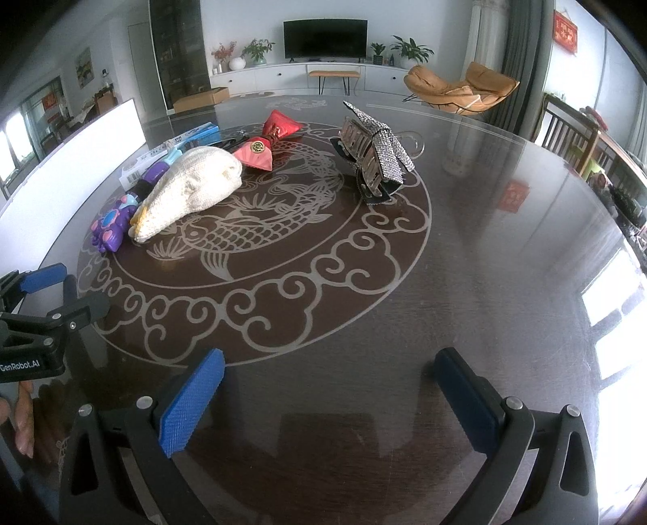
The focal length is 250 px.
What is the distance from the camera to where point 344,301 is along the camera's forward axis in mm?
137

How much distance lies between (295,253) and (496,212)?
0.635 ft

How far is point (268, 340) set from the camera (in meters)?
0.122

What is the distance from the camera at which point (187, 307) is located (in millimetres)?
131

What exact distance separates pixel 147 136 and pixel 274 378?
1.777ft

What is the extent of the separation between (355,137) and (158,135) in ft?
1.372

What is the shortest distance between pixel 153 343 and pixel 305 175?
0.181 meters

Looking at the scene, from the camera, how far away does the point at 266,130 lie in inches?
9.30

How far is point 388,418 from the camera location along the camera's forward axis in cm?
10.0

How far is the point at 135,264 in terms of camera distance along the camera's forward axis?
15.1 cm

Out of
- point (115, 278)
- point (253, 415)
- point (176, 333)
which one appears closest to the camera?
point (253, 415)

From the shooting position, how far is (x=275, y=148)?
247mm

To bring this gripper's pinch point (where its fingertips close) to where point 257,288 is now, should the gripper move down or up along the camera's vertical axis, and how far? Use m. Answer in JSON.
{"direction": "up", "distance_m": 0.030}

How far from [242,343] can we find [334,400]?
0.178 feet

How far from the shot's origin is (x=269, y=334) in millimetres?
124

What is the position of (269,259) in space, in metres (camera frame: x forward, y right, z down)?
(0.153, -0.035, -0.011)

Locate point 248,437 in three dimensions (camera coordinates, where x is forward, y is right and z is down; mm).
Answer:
(93, -36, 74)

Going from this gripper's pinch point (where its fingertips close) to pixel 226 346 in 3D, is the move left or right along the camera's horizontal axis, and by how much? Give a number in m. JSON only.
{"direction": "left", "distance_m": 0.053}

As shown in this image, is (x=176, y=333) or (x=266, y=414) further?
(x=176, y=333)

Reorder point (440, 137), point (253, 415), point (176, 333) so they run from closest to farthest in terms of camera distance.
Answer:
1. point (253, 415)
2. point (176, 333)
3. point (440, 137)

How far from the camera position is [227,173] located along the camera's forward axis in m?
0.169

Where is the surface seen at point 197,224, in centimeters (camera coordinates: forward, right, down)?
(17.4, -10.0, -4.1)

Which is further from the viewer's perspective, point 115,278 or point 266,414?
point 115,278

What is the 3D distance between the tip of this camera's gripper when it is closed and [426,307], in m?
0.060

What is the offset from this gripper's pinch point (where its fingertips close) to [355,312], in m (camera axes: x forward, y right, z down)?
(0.004, 0.014, -0.018)

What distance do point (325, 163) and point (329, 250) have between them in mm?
114

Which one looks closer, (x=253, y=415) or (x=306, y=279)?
(x=253, y=415)
